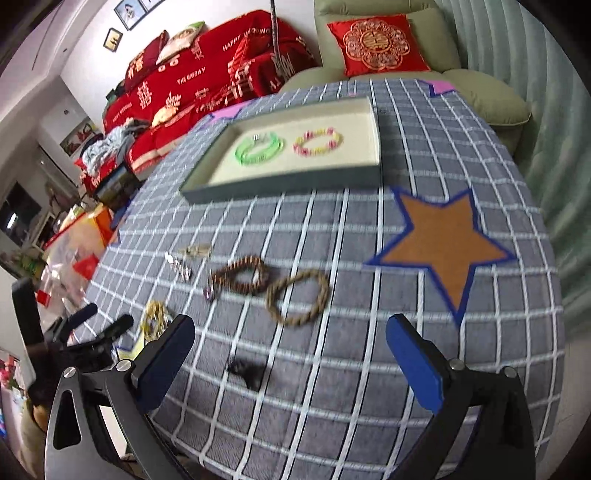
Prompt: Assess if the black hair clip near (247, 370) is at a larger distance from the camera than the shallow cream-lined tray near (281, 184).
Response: no

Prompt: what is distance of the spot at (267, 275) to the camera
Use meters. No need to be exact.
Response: The spot at (267, 275) sits about 0.22 meters away.

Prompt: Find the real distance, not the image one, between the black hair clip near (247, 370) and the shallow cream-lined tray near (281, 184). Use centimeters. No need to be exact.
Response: Close to 21 centimeters.

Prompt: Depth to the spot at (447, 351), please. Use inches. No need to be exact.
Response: Roughly 5 inches.

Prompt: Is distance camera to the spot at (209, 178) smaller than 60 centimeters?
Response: yes

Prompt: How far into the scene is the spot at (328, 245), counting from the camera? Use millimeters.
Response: Looks like 220 millimeters.

